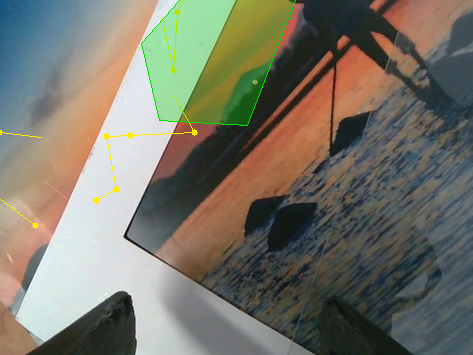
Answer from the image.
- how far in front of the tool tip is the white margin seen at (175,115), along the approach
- 4.1 centimeters
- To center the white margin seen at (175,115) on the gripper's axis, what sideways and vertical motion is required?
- left 1.9 centimeters; up 4.6 centimeters
